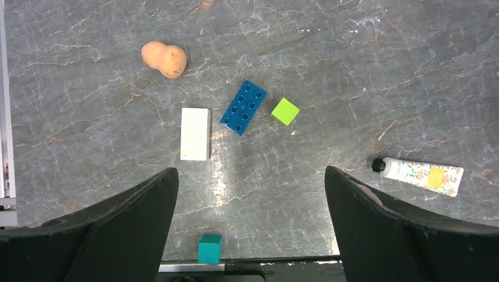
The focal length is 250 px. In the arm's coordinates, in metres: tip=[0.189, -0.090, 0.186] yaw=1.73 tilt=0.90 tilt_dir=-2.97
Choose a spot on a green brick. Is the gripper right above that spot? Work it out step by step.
Green brick: at (286, 111)
Where the gripper would land: (254, 159)
Offset right in the image ≈ 0.040 m
Offset up in the image ≈ 0.057 m
Image right, in the arm's axes = (cos(yaw), sin(yaw)) = (cos(1.73), sin(1.73)) = (-0.159, 0.987)
Image up, in the arm's axes = (-sin(yaw), cos(yaw)) = (-0.987, -0.159)
Move = offset right · image right + offset up · image up = 0.040 · (-0.159, 0.987) + 0.057 · (-0.987, -0.159) = (-0.063, 0.030) m
Target = tip + move = (0.189, -0.090) + (-0.063, 0.030) = (0.126, -0.060) m
Length of the move = √((-0.063)² + 0.030²) = 0.070 m
Lined up (within 0.02 m)? 0.070 ≥ 0.02, so no
